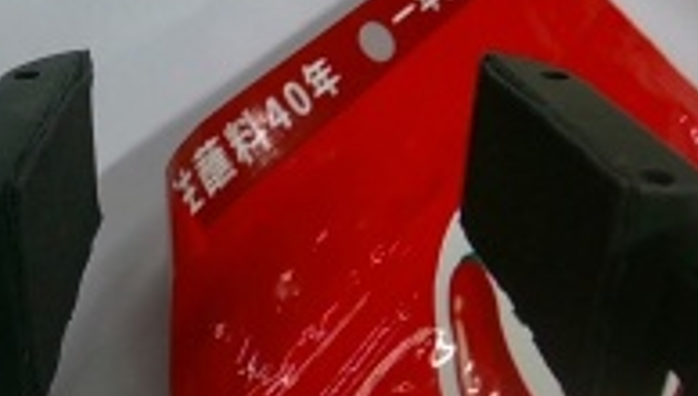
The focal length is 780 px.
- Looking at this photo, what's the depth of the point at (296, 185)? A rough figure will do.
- ~13cm
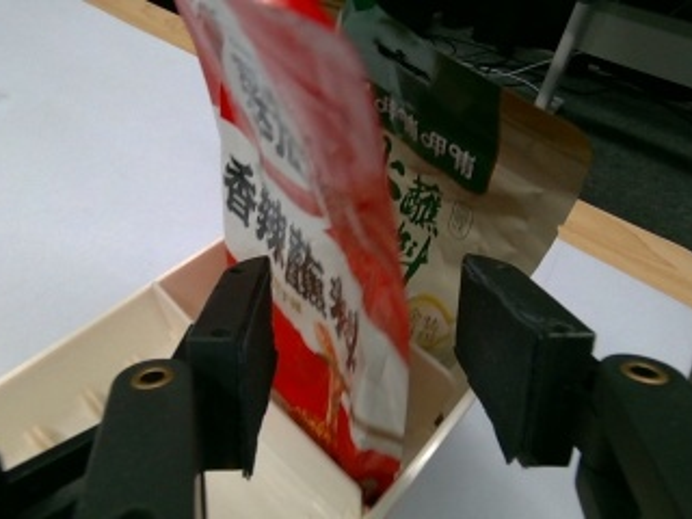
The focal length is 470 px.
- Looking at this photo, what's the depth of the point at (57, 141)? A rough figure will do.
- ~36cm
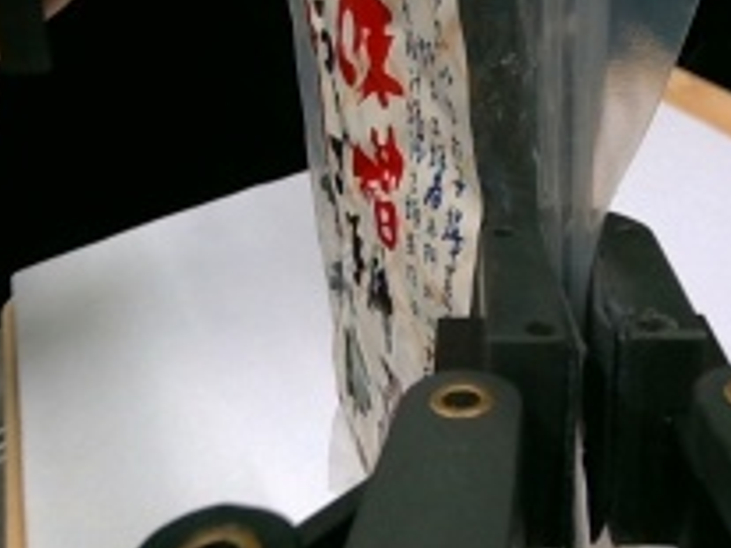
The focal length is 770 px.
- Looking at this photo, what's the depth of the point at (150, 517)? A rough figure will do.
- ~39cm
